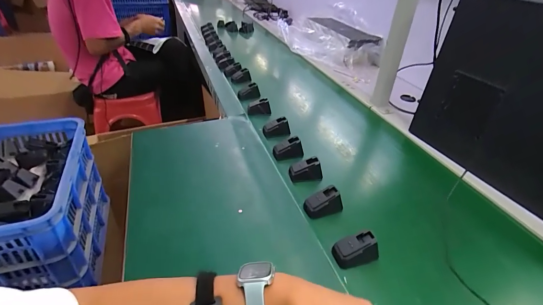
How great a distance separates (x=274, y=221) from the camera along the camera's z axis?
52.8cm

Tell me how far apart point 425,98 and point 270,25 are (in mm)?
1247

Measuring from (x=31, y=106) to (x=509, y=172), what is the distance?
8.142 ft

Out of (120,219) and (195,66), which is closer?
(120,219)

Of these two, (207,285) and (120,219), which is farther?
(120,219)

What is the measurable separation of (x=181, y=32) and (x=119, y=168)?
4.976 ft

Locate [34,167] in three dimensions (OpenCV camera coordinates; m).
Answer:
(-0.603, 0.037, 0.751)

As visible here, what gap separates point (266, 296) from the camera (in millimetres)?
332

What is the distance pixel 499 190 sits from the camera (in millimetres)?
568

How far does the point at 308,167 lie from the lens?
24.20 inches

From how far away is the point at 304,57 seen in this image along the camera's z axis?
129.8 cm

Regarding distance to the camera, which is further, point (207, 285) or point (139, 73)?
point (139, 73)

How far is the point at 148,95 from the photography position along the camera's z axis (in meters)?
1.500

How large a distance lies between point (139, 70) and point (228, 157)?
44.15 inches

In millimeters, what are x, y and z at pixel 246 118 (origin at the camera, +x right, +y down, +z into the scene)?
(-69, -93, 816)

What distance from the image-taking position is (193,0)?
2.447 metres

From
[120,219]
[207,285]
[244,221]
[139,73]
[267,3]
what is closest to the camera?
[207,285]

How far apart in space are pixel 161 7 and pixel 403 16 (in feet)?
7.463

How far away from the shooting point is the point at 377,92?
3.099 feet

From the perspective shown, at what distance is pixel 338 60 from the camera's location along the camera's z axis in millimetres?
1222

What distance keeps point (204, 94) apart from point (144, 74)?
0.320 metres

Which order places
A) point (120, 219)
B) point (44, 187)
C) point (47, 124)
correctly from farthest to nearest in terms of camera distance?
point (120, 219) → point (47, 124) → point (44, 187)

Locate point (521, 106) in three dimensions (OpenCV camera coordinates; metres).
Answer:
(0.407, -0.074, 0.480)
